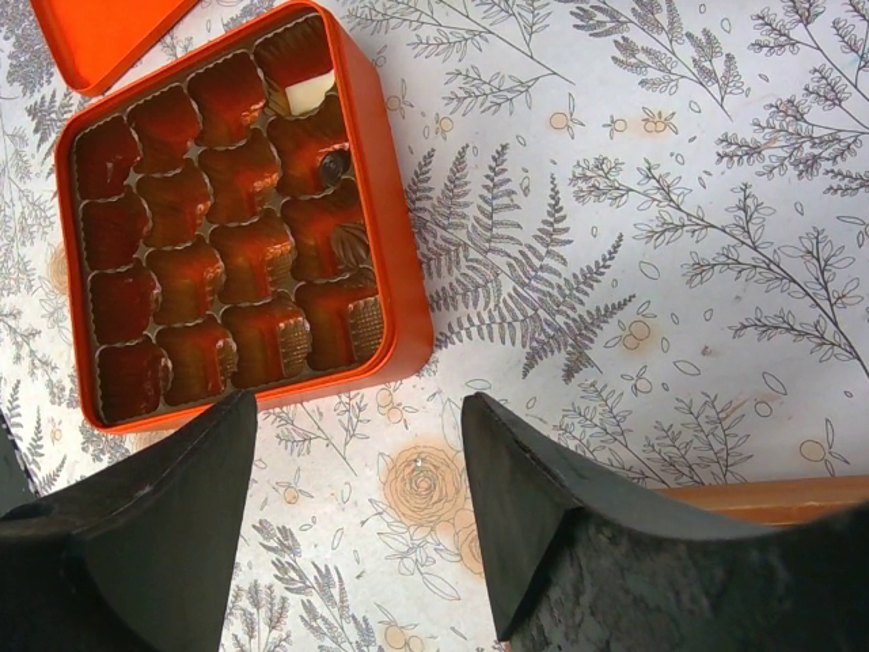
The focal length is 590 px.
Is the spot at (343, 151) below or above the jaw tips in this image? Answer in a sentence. In the image, the spot at (343, 151) is above the jaw tips.
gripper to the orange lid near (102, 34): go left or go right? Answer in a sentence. The answer is left.
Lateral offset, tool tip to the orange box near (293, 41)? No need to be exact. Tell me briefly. About 3 cm to the left, I think.
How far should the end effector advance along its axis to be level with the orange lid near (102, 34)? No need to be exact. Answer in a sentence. The orange lid near (102, 34) is 34 cm ahead.
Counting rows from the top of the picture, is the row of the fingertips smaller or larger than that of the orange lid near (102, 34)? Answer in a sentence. The row number is larger for the fingertips.
